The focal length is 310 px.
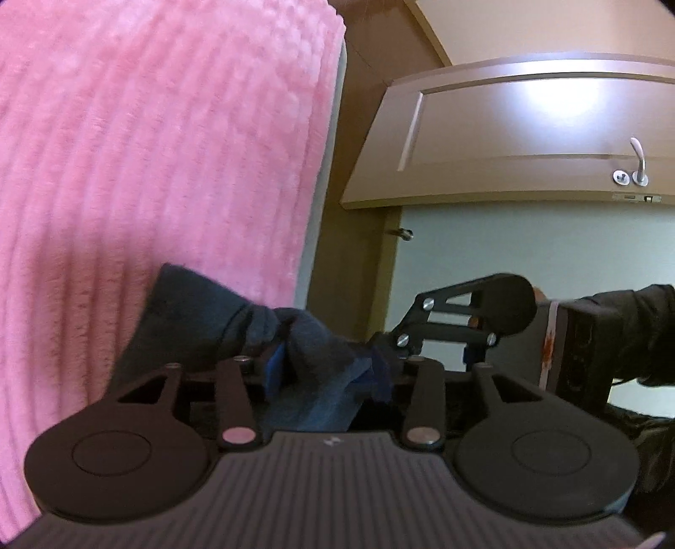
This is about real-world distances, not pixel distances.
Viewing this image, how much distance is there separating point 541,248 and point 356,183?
27.42 inches

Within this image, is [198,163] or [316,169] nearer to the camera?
[198,163]

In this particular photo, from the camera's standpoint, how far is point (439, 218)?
3.296ft

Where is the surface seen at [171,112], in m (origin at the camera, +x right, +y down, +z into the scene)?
(-0.093, -0.094, 0.138)

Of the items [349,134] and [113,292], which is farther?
[349,134]

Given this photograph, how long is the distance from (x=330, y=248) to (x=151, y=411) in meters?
0.99

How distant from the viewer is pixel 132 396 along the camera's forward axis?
0.07 meters

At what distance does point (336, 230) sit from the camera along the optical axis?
3.476ft

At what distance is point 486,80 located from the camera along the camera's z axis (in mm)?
963

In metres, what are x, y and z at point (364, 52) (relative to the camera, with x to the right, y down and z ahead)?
(0.128, -1.101, 1.205)

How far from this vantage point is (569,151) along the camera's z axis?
24.77 inches

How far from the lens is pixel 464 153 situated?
35.43 inches

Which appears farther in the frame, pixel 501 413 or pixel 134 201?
pixel 134 201

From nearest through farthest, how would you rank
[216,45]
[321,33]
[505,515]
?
1. [505,515]
2. [216,45]
3. [321,33]

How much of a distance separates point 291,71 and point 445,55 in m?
2.32

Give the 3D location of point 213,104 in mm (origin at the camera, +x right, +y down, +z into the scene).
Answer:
(-75, -107, 157)

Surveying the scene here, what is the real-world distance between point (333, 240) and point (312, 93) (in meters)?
0.83

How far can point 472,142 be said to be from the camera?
2.940 feet

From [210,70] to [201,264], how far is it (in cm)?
12.3

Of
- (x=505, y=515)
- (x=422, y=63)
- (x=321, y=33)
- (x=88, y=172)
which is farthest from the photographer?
(x=422, y=63)

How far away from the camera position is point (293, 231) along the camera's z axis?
0.700 ft

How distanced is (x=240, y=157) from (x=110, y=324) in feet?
0.40

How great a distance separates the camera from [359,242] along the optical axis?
1.14 meters
